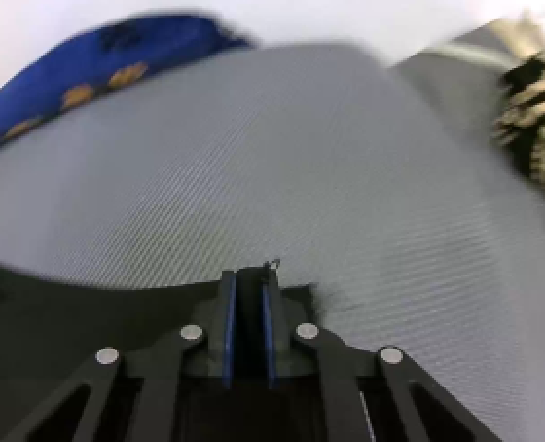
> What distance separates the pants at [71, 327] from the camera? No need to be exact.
approx. 155mm
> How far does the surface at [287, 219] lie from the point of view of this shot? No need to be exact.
approx. 194mm
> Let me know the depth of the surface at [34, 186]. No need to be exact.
approx. 261mm
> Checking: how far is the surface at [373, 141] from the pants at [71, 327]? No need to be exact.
approx. 294mm
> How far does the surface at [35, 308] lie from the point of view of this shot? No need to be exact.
approx. 163mm
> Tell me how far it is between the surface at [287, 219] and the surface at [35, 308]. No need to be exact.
approx. 228mm
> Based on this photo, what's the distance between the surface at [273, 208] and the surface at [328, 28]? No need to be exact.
approx. 386mm
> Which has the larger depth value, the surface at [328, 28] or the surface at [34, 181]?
the surface at [328, 28]
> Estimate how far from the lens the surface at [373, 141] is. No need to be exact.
approx. 230mm
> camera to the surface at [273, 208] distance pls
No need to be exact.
approx. 201mm
